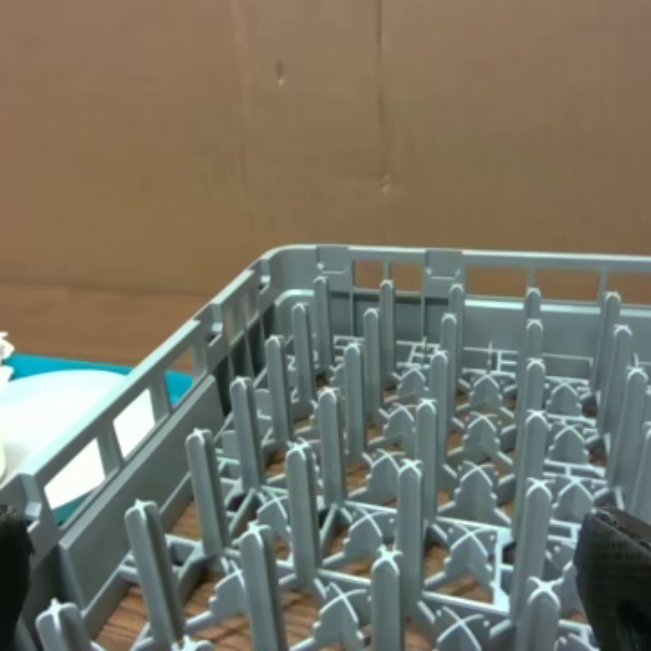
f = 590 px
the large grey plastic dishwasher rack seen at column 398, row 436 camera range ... 40.4 centimeters
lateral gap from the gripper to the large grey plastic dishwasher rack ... right by 6.4 centimeters
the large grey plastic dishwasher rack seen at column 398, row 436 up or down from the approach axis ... down
